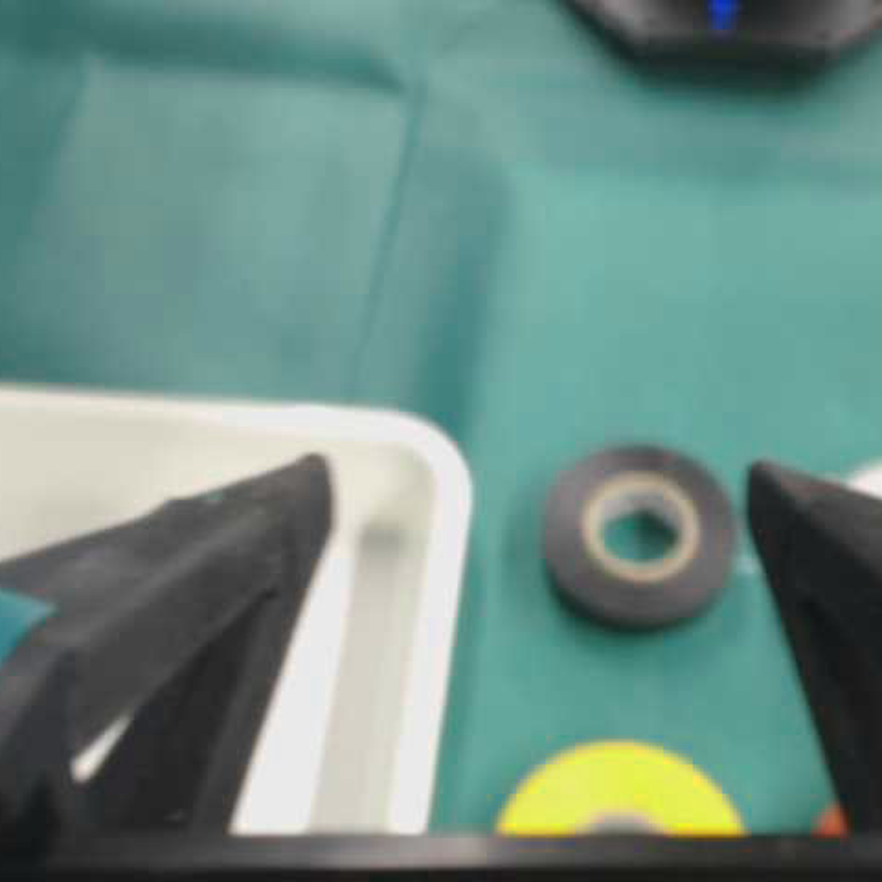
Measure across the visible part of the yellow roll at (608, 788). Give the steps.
Actual size ≈ 5.9 cm
Edges: (519, 788), (717, 788)
Size in the image = 717 − 519 = 198 px
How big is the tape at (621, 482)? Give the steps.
Actual size ≈ 6.5 cm
Edges: (542, 537), (735, 537)
Size in the image = 735 − 542 = 193 px
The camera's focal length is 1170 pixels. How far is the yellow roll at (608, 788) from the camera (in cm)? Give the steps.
Distance = focal length × actual size ÷ size in the image = 1170 × 5.9 ÷ 198 = 34.9 cm
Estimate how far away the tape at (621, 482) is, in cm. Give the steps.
Distance = focal length × actual size ÷ size in the image = 1170 × 6.5 ÷ 193 = 39.4 cm
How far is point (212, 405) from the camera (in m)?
0.411
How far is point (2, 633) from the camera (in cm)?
8.0
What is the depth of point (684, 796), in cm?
34.8
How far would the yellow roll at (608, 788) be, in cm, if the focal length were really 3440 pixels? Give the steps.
Distance = focal length × actual size ÷ size in the image = 3440 × 5.9 ÷ 198 = 102.5 cm
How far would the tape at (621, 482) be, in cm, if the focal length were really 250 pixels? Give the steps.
Distance = focal length × actual size ÷ size in the image = 250 × 6.5 ÷ 193 = 8.4 cm
